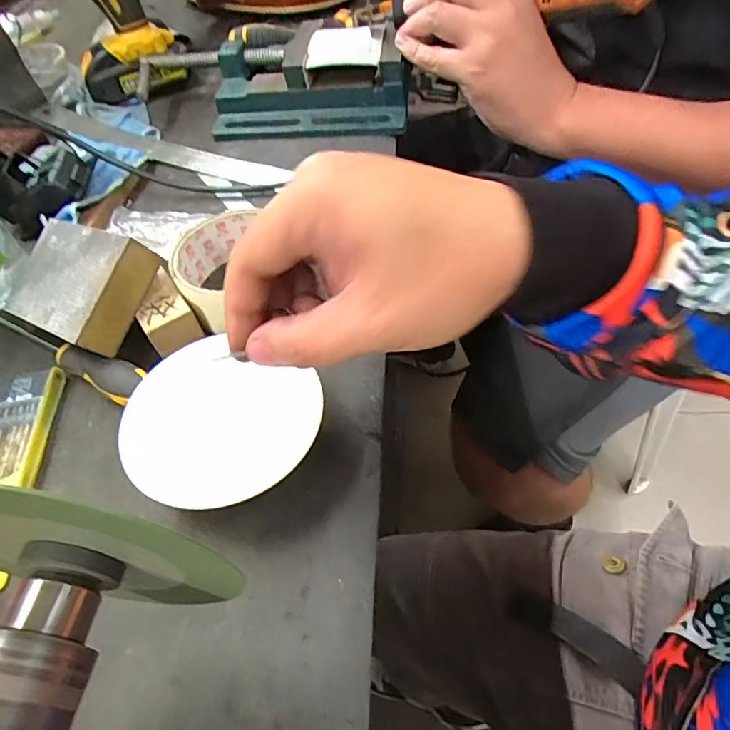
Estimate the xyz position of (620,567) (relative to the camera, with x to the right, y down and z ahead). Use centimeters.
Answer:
(20.1, 15.9, 41.2)

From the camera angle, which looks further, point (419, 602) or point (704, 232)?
point (419, 602)

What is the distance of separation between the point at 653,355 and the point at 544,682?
0.931 feet

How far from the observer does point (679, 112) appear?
41.7 centimetres

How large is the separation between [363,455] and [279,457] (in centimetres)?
5.2

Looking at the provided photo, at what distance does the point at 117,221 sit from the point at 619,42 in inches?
18.02

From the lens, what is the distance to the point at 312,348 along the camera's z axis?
19.7 cm

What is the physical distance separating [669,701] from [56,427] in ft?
1.237

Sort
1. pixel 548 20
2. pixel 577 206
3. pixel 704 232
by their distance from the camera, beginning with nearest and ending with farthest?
1. pixel 577 206
2. pixel 704 232
3. pixel 548 20

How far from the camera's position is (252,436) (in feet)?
0.863

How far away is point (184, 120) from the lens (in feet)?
1.737

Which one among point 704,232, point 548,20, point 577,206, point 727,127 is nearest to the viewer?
point 577,206

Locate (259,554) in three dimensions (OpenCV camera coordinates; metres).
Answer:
(-0.051, 0.092, 0.253)

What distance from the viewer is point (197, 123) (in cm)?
51.8

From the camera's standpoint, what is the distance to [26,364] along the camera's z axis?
346 mm

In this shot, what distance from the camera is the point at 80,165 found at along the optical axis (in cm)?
41.7

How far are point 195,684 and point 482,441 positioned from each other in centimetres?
36.4

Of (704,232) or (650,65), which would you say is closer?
(704,232)

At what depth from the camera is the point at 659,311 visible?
22.4 cm

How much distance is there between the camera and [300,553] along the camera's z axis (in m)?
0.254

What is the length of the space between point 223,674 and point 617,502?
97.2 cm

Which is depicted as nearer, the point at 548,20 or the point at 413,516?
the point at 548,20

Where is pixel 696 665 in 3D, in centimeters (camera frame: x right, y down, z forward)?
(17.4, 15.8, 27.6)
